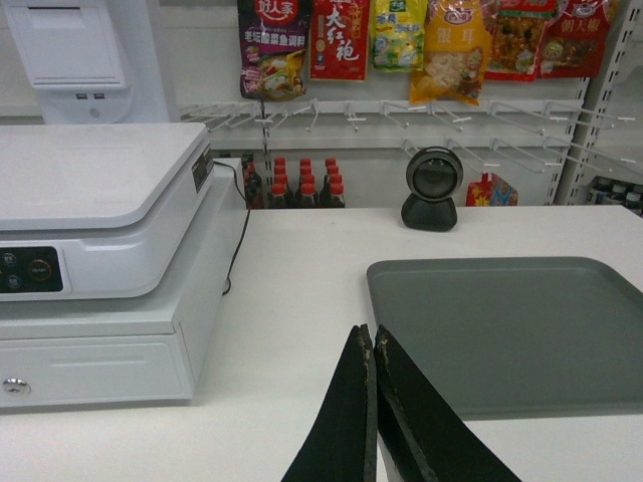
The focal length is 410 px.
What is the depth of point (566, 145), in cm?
118.7
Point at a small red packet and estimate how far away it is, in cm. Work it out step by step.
Position in the image: (340, 22)
Edges: (310, 39), (366, 40)
Apparent size = √((366 - 310)² + (40 - 39)²) = 56 px
Actual size ≈ 13.6 cm
Depth = focal length · actual size / apparent size = 410 · 13.6 / 56 = 99.6 cm
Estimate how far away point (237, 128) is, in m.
1.101
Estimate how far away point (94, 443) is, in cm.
34.5
